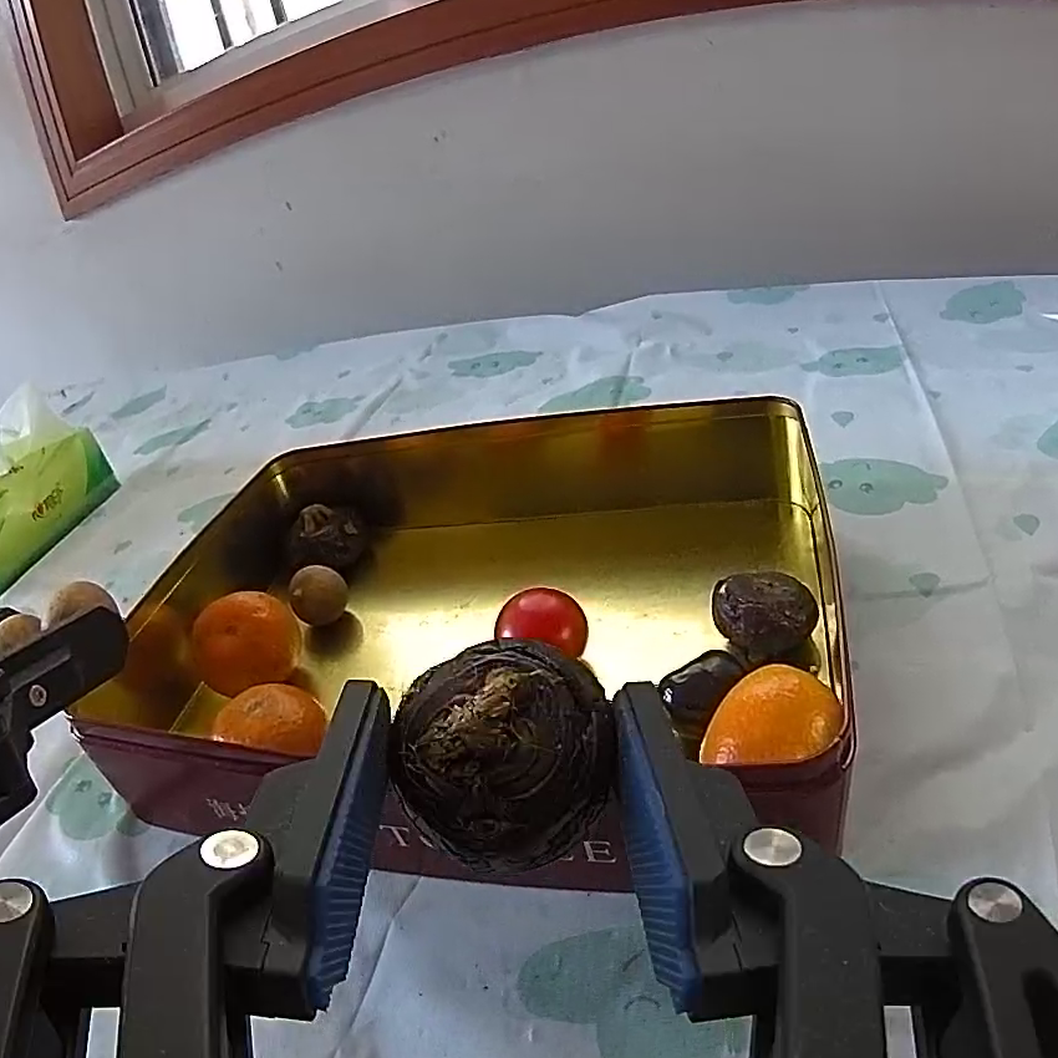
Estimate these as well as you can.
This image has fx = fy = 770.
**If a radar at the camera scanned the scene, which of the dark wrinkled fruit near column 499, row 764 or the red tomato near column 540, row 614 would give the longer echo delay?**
the red tomato

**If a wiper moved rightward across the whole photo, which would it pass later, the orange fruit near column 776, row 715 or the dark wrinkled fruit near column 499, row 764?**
the orange fruit

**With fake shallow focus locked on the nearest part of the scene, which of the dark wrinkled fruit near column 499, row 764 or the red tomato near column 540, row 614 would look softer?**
the red tomato

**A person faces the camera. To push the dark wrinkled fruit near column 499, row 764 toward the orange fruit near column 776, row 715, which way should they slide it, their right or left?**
left

